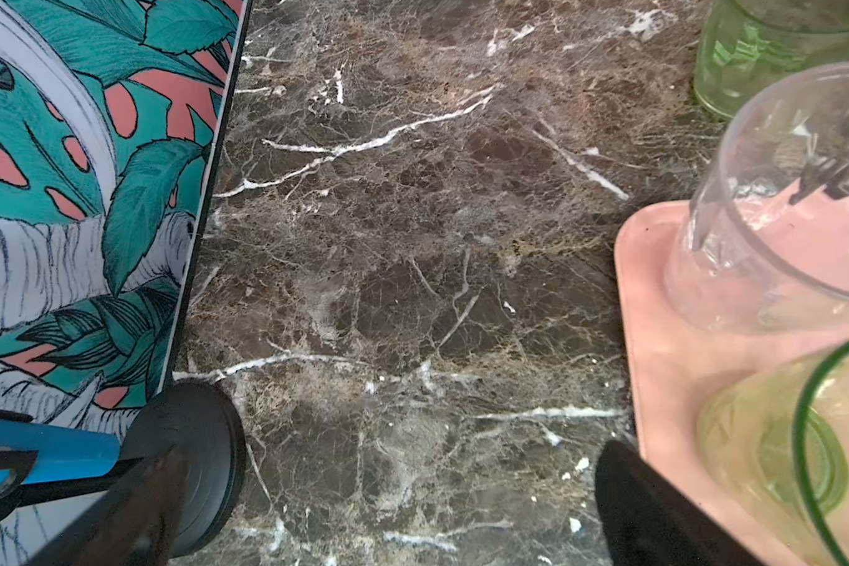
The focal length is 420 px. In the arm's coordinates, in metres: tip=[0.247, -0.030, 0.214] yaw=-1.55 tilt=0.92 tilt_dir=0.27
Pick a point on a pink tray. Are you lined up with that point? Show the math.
Pink tray: pixel (687, 363)
Where the gripper would land if lowered vertically: (480, 438)
Offset right in the image ≈ 0.126 m
Offset up in the image ≈ 0.037 m
Image right, in the arm's axes = (cos(yaw), sin(yaw)) = (cos(-1.55), sin(-1.55)) = (0.021, -1.000)
Image up, in the arm's axes = (-sin(yaw), cos(yaw)) = (1.000, 0.021)
Move = offset right × image right + offset up × image up = 0.126 × (0.021, -1.000) + 0.037 × (1.000, 0.021) = (0.040, -0.125) m
Goal = tip + move = (0.247, -0.030) + (0.040, -0.125) = (0.287, -0.155) m
Distance to move = √(0.040² + (-0.125)²) = 0.131 m
Lined up (within 0.02 m)? 0.131 ≥ 0.02, so no
